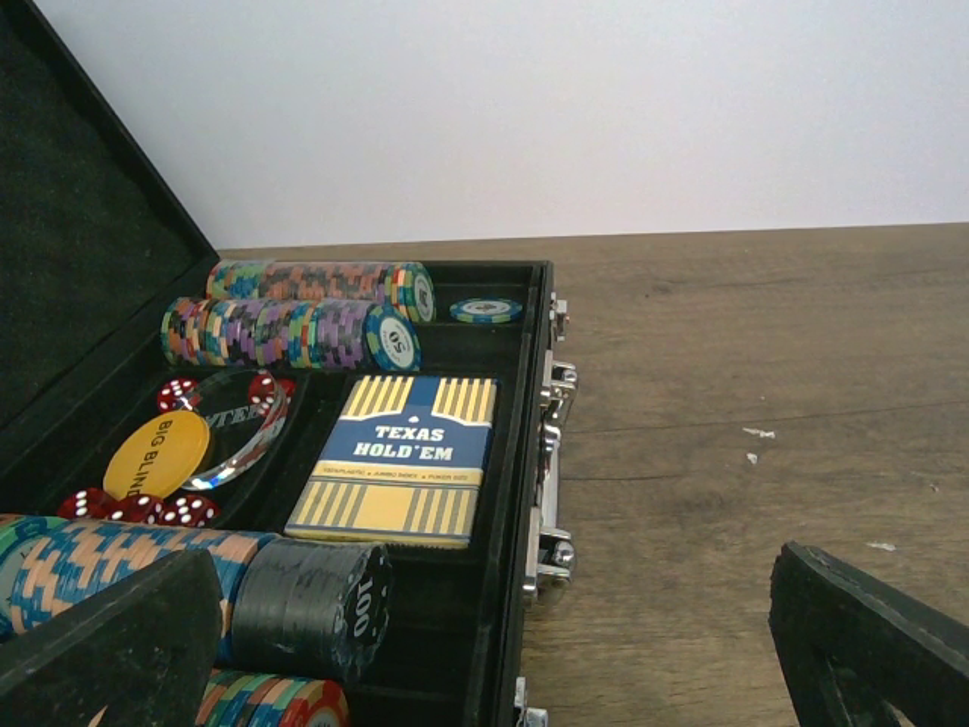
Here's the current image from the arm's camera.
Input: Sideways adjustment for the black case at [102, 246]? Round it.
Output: Left: 8 in
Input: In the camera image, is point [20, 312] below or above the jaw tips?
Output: Above
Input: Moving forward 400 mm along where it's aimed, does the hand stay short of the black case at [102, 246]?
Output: Nope
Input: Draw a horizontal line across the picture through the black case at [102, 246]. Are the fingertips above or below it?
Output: Below
